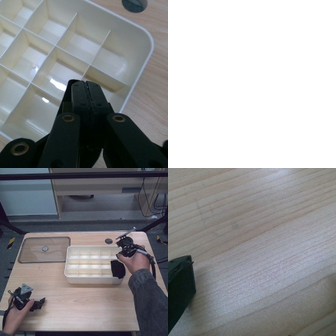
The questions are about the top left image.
<question>Which one is farther, camera-wise: the surface at 147,74 or the tray at 140,38? Use a full sentence.</question>
<answer>Of the surface at 147,74 and the tray at 140,38, the one with the larger depth is the surface at 147,74.</answer>
<question>Tell me: the surface at 42,26 or the surface at 112,136, which is nearer the camera? Use a full sentence.</question>
<answer>Between the surface at 42,26 and the surface at 112,136, the one that comes first in depth is the surface at 112,136.</answer>
<question>Can you measure the surface at 112,136 to the tray at 140,38? Use a full sentence.</question>
<answer>The distance from the surface at 112,136 to the tray at 140,38 is 17.9cm.</answer>
<question>how far the surface at 2,77 from the surface at 147,74
Use a full sentence.</question>
<answer>Measured point to point, the surface at 2,77 and the surface at 147,74 are 24.1cm apart.</answer>
